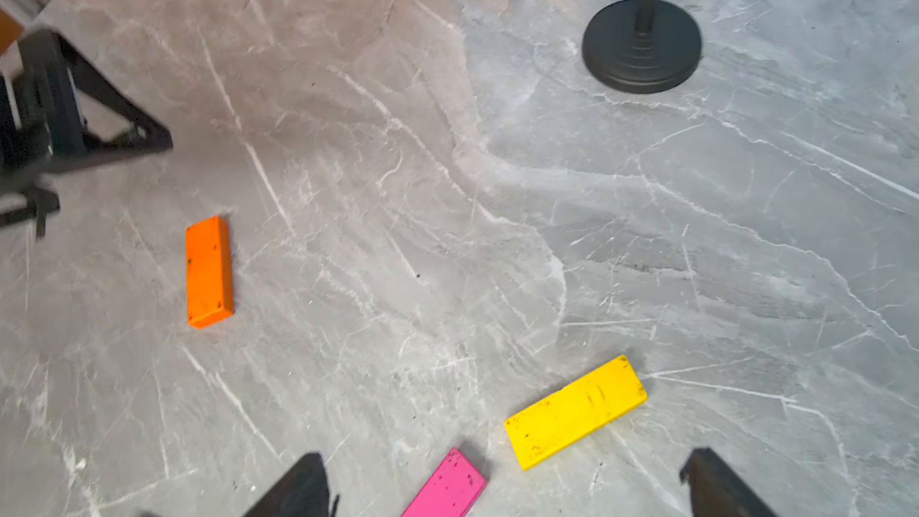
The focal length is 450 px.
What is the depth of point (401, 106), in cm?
45.5
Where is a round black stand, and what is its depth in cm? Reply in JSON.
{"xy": [641, 44], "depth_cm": 43.8}
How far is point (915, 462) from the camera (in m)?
0.269
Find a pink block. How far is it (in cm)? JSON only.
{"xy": [438, 511], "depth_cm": 27.4}
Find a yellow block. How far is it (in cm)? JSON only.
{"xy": [575, 412], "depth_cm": 29.0}
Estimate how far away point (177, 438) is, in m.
0.326
